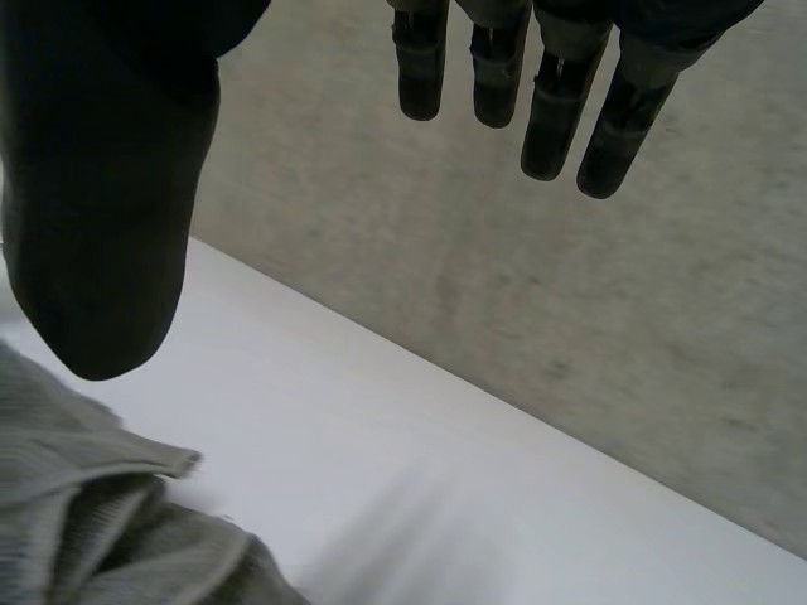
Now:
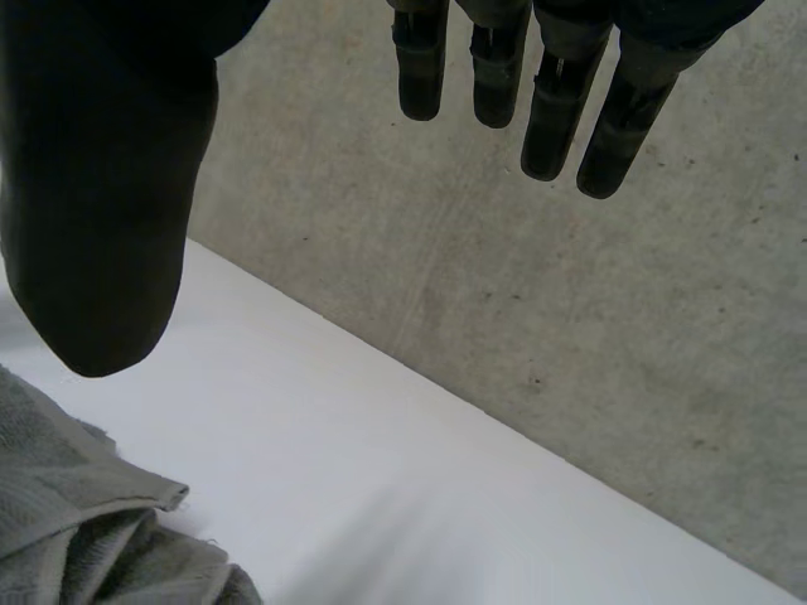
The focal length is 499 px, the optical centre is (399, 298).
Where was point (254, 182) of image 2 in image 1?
[259, 178]
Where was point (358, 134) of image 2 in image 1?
[364, 123]
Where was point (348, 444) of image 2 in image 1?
[367, 428]
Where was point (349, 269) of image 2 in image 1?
[359, 260]
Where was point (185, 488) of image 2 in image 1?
[197, 455]
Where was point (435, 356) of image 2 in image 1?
[451, 345]
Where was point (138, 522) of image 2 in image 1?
[145, 492]
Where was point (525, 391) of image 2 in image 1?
[546, 377]
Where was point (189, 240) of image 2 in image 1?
[192, 238]
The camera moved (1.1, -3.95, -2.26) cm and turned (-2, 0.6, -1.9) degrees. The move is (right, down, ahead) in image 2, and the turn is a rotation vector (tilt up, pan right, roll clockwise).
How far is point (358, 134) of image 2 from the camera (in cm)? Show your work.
Same point in image 1: (364, 123)
Lens distortion: small
With the camera's turn undone = (364, 123) rotated by (2, -0.6, 1.9) degrees = (364, 102)
Parallax in y = 102 - 134 = -32 px
Pixels from centre = 102 - 298 = -196 px
Depth = (focal length * move down - pixels from centre * move ahead) / parallax = (499 * (-3.95) - (-196) * (-2.26)) / (-32) = (-1971.05 - 442.96) / (-32) = -2414.01 / (-32) = 75.4 cm
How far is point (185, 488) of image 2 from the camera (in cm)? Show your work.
Same point in image 1: (197, 455)
Lens distortion: small
With the camera's turn undone = (197, 455) rotated by (2, -0.6, 1.9) degrees = (188, 430)
Parallax in y = 430 - 488 = -58 px
Pixels from centre = 430 - 298 = 132 px
Depth = (focal length * move down - pixels from centre * move ahead) / parallax = (499 * (-3.95) - 132 * (-2.26)) / (-58) = (-1971.05 - (-298.32)) / (-58) = -1672.73 / (-58) = 28.8 cm
